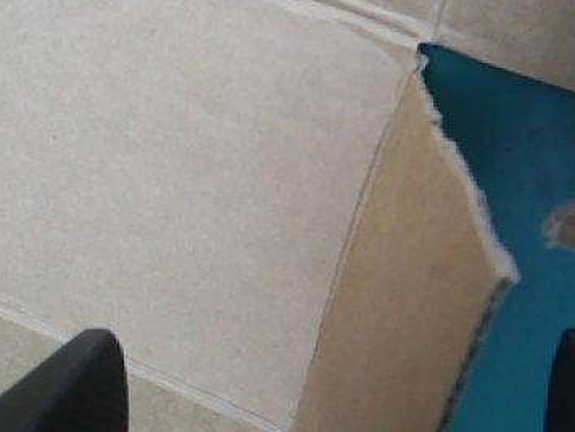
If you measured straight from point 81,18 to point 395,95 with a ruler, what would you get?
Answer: 72 millimetres
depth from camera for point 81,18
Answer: 175 millimetres
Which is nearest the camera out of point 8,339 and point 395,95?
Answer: point 395,95
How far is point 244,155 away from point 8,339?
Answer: 98 millimetres
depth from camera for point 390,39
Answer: 153 millimetres
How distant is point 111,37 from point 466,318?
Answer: 119 millimetres
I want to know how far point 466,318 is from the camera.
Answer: 83 millimetres
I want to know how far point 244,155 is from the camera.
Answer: 175 millimetres
